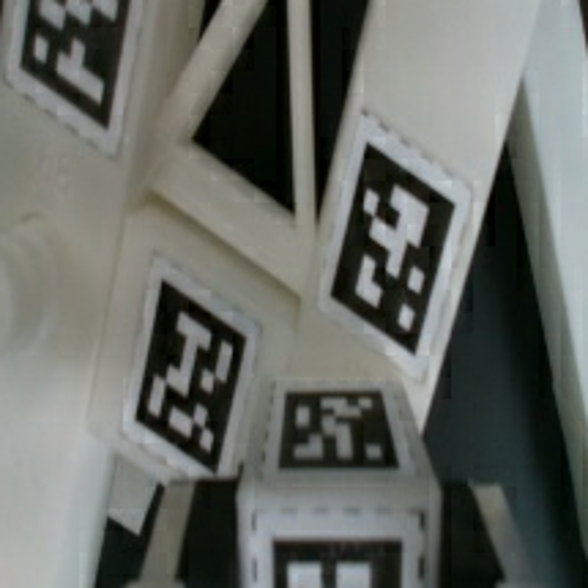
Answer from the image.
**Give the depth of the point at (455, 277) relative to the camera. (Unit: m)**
It's 0.096 meters away.

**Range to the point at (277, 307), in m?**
0.102 meters from the camera.

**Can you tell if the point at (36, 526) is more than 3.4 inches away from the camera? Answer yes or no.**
Yes

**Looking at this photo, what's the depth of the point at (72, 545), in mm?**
That's 116 millimeters.

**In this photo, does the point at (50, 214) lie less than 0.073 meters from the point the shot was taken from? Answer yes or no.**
No

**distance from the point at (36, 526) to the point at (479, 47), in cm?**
My estimate is 12.4 centimeters.

